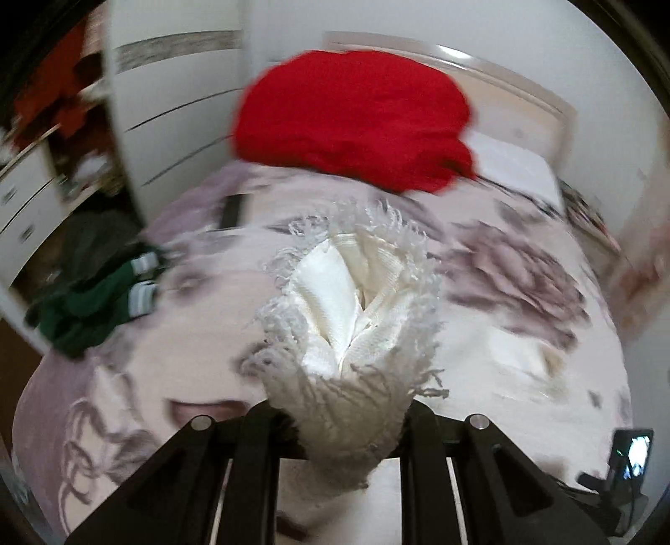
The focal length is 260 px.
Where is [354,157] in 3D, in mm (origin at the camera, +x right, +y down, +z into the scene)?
(57, -405, 760)

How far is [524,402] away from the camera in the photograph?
1.104 ft

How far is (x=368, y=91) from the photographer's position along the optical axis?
0.756 m

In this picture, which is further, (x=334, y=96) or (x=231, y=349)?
(x=334, y=96)

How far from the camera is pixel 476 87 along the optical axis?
0.915 m

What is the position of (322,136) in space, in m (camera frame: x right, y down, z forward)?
(-0.048, -0.495, 0.770)

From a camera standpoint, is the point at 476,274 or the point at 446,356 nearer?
the point at 446,356

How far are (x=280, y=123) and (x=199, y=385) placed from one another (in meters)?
0.889

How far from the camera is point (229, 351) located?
0.393 metres

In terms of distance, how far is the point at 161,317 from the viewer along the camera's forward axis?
0.428 m

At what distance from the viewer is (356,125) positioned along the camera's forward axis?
0.754 metres

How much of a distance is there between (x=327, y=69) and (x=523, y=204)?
102.3 centimetres

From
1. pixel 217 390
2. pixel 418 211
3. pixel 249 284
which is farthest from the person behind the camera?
pixel 418 211

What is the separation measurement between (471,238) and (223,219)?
0.709 meters

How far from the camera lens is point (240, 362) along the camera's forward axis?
38.2 centimetres

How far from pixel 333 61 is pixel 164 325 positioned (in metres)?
1.143

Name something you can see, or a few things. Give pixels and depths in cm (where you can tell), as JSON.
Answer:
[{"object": "red garment", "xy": [351, 121], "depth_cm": 75.6}, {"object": "green garment", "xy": [88, 311]}]

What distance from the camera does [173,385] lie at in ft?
1.113
